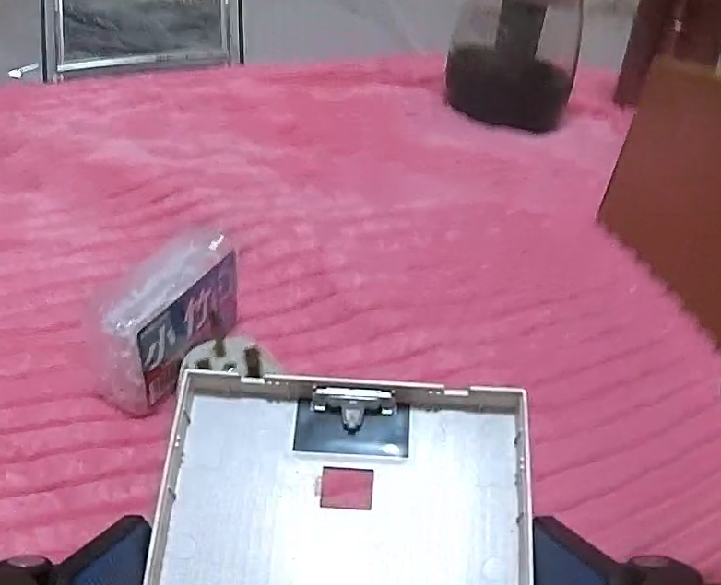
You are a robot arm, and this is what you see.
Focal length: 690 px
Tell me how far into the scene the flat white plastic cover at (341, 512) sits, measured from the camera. I'd estimate 150 millimetres.
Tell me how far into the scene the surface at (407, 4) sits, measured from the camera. I'd estimate 1070 millimetres.
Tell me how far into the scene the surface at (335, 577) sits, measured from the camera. I'd estimate 140 millimetres.
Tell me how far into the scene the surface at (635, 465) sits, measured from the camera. I'd estimate 302 millimetres.
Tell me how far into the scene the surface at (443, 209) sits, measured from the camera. I'd estimate 469 millimetres.
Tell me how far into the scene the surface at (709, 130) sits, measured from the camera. I'd estimate 364 millimetres.
